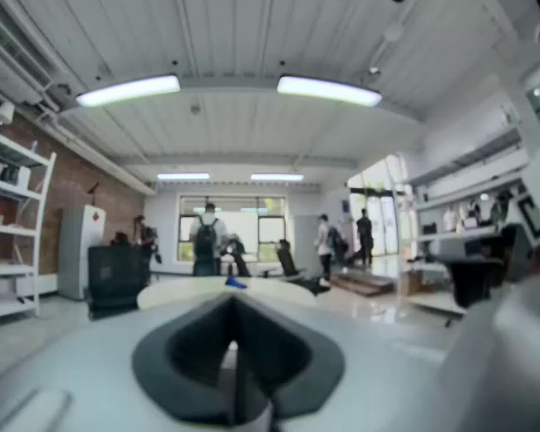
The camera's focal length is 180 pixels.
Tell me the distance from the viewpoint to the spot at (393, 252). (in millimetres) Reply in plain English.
Along the camera's viewing axis, the spot at (393, 252) is 6232 millimetres out.

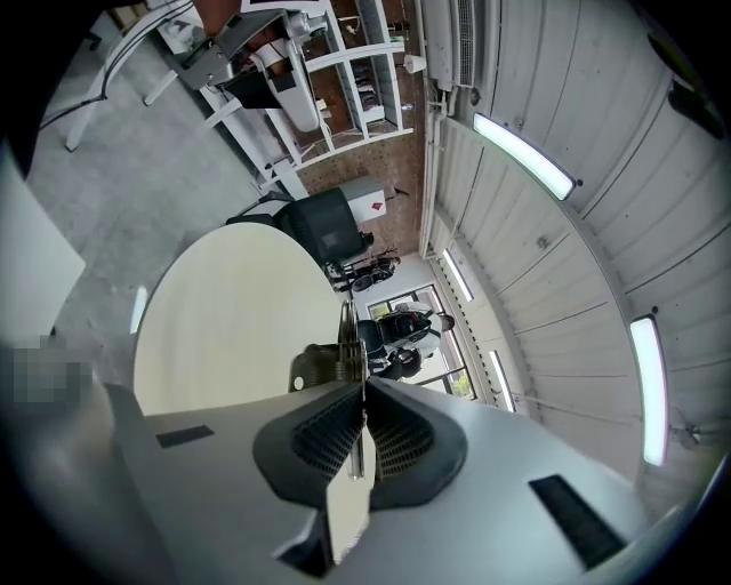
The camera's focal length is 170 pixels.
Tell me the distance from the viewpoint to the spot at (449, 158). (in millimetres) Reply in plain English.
Along the camera's viewing axis, the spot at (449, 158) is 2434 millimetres out.

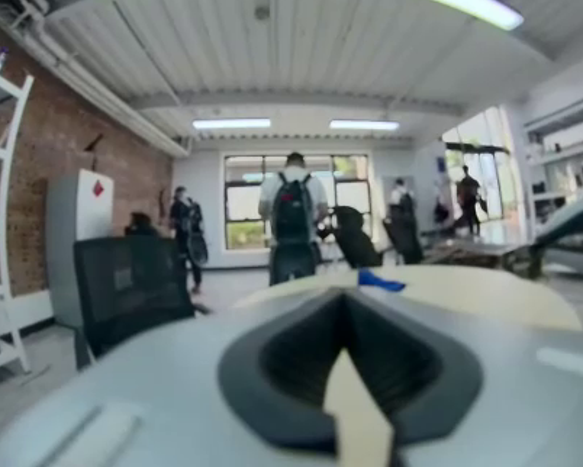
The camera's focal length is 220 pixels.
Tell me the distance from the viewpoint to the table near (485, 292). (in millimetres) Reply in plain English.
Along the camera's viewing axis, the table near (485, 292) is 552 millimetres out.

